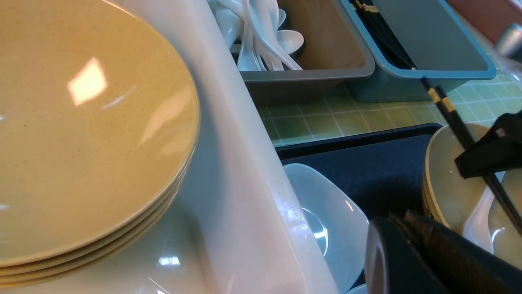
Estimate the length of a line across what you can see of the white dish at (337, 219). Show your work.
Physical size ≈ 11.2 cm
Edge pixels: (314, 169), (361, 272)
Size in pixels = √((361 − 314)² + (272 − 169)²) = 113 px
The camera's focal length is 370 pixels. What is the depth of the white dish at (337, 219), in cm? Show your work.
Depth = focal length × physical size / size in pixels = 370 × 11.2 / 113 = 36.7 cm
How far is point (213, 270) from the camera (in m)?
0.307
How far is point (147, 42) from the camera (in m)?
0.306
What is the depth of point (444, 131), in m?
0.425
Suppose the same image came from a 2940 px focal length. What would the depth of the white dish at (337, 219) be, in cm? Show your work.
Depth = focal length × physical size / size in pixels = 2940 × 11.2 / 113 = 291.4 cm
